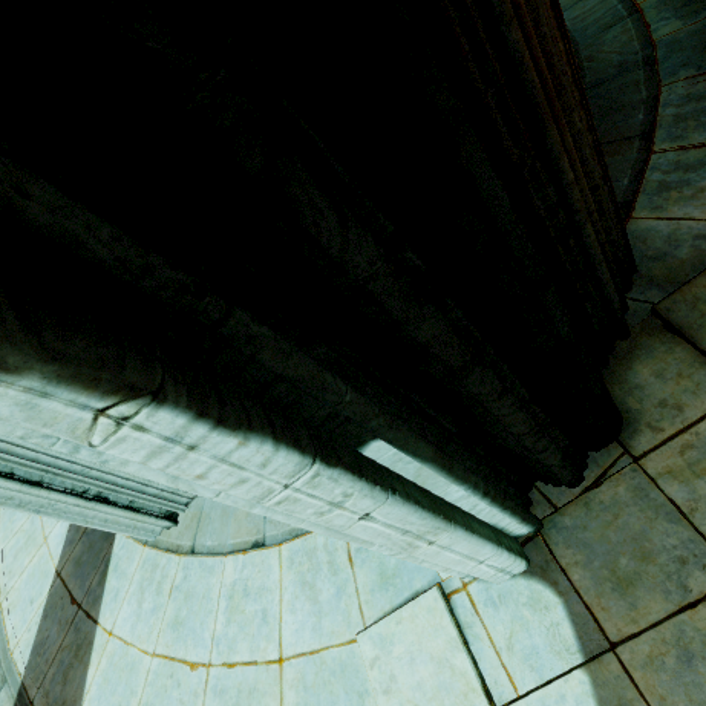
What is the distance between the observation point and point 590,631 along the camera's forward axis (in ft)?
10.0

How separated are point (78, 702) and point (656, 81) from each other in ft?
28.0

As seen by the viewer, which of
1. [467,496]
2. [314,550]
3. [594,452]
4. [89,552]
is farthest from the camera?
[89,552]

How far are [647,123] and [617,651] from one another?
14.0ft

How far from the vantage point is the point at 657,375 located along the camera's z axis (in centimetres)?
345

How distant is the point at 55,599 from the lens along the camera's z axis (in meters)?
6.31

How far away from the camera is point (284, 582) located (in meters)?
4.46

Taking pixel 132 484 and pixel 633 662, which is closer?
pixel 633 662

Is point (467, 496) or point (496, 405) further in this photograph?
point (467, 496)

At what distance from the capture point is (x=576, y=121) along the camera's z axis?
265 cm

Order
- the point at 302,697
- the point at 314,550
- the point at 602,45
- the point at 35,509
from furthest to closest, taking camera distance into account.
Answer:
the point at 602,45
the point at 35,509
the point at 314,550
the point at 302,697

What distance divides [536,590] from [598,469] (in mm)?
911

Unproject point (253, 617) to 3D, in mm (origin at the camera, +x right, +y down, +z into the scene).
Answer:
(-909, 2395, 4475)

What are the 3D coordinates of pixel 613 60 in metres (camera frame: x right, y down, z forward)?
(2.68, -3.02, 5.04)

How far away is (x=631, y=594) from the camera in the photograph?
3.01m

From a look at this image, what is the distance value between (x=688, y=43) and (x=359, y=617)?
5.92m

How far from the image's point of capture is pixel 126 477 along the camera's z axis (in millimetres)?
5062

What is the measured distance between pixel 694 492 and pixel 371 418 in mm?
2383

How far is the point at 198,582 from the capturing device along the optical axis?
199 inches

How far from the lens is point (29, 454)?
14.4ft

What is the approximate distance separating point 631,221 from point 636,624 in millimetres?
3007

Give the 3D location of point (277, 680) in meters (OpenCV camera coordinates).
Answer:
(-0.62, 2.68, 4.07)
